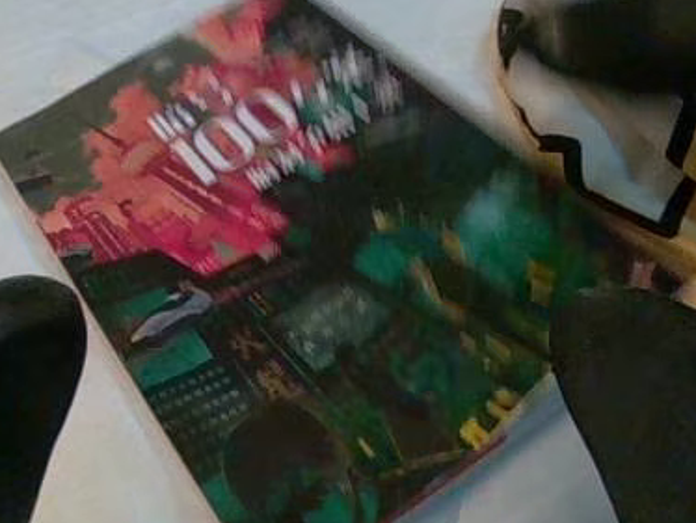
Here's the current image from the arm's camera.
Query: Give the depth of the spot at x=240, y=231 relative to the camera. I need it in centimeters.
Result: About 24.8 cm.
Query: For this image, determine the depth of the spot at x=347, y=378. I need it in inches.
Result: That's 8.6 in.
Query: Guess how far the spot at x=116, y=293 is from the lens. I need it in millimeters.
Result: About 237 mm.
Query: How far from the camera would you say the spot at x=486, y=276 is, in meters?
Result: About 0.233 m.
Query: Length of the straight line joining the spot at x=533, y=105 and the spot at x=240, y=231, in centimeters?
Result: About 10.7 cm apart.
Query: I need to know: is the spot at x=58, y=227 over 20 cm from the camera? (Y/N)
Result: Y
